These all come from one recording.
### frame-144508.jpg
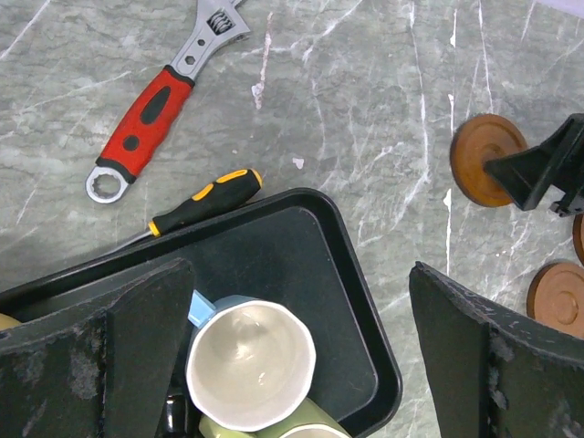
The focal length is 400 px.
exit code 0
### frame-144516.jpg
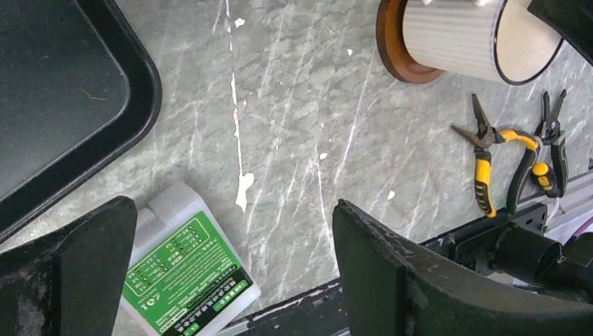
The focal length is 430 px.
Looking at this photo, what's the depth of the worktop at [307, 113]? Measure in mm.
374 millimeters or so.
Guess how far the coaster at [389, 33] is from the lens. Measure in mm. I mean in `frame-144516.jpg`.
The camera is 392 millimeters from the coaster at [389, 33].
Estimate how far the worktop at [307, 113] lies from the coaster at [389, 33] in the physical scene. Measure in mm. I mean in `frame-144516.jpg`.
The distance is about 105 millimeters.
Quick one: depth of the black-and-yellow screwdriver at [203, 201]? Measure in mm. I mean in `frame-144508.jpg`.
Around 344 millimeters.
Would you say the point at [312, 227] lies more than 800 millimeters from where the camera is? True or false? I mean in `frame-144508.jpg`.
False
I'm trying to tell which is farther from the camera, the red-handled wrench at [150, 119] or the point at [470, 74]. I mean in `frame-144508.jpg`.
I think the point at [470, 74].
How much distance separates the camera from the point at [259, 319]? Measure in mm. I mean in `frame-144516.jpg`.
401 millimeters, roughly.
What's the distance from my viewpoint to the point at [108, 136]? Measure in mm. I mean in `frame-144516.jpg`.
It's about 275 millimeters away.
